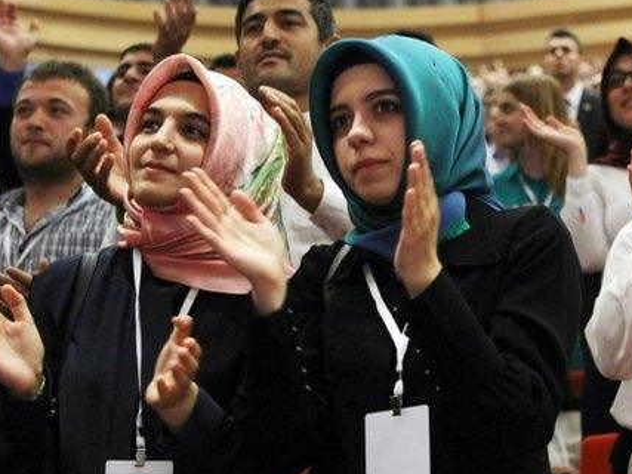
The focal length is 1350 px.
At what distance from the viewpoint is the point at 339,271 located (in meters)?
2.05

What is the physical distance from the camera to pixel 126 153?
2.25m

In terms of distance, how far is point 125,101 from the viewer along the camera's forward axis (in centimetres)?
410

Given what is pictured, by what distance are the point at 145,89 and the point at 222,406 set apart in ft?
1.84

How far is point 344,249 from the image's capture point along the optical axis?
2.08 meters

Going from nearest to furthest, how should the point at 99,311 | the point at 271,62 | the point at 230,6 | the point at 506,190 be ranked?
the point at 99,311 < the point at 271,62 < the point at 506,190 < the point at 230,6

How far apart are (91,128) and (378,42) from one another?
151 cm

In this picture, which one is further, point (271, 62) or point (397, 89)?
point (271, 62)

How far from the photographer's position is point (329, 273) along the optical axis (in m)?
2.07

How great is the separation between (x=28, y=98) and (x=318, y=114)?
57.0 inches

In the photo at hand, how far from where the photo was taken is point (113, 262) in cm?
222

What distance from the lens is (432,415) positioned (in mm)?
1881

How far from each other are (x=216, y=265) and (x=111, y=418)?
287 millimetres

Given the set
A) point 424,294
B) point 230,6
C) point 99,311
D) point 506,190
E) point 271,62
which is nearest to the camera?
point 424,294

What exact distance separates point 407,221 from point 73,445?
2.18 feet

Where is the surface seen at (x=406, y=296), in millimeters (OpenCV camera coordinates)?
(130, 86, 1946)

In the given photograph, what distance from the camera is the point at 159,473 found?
6.51ft

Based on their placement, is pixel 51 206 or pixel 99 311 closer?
pixel 99 311

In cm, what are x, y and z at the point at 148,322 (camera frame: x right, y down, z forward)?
(-26, 13, 211)

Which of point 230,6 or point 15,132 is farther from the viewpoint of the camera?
point 230,6

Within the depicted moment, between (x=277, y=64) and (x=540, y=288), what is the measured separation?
4.58 ft

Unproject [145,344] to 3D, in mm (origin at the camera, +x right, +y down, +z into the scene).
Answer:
(-262, 165, 2091)

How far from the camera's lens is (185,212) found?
2.16 metres
